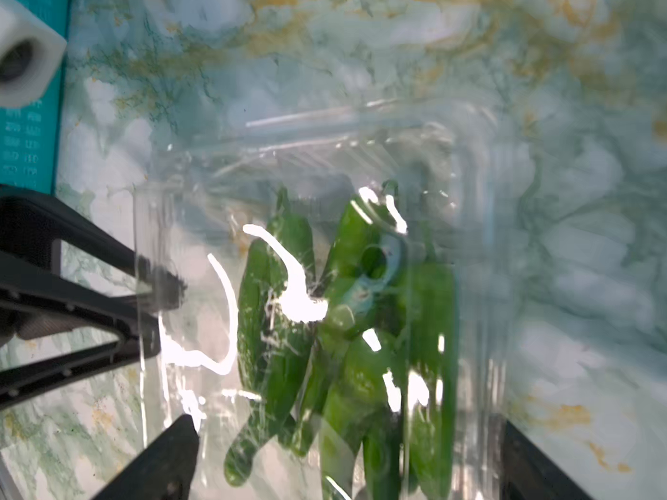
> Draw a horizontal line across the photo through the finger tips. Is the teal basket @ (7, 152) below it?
no
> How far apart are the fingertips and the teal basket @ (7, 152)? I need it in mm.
323 millimeters
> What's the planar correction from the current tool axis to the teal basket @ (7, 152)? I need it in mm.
left by 256 millimeters, then up by 39 millimeters
